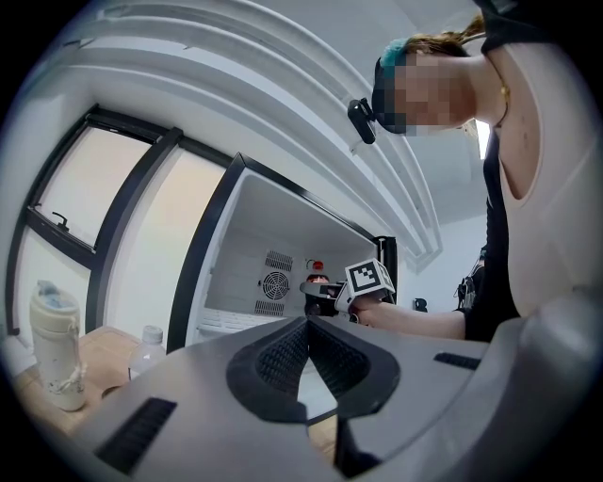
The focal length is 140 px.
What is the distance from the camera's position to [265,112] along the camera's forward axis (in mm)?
708

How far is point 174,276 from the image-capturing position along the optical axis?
1.840 ft

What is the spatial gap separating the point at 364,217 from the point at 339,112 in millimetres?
904

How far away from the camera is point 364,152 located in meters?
0.858

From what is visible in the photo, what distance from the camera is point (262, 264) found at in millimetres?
389

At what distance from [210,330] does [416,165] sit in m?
1.382

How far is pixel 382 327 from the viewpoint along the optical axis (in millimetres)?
217

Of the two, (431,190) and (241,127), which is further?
(431,190)

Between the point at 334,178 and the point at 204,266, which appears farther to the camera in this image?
the point at 334,178

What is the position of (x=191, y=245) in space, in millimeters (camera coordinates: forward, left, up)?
(141, 129, -3)

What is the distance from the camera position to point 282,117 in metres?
0.746

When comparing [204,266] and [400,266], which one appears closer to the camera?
[204,266]

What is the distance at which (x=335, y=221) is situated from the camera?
29.4 centimetres

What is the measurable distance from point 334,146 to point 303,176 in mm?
325

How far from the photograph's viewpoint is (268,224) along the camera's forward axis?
1.086 feet

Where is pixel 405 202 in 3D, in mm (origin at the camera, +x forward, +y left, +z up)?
(1215, -1028, 396)

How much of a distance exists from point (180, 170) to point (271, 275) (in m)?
0.900

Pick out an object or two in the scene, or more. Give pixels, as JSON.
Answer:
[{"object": "white flask", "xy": [57, 348]}, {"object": "clear bottle", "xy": [147, 346]}]
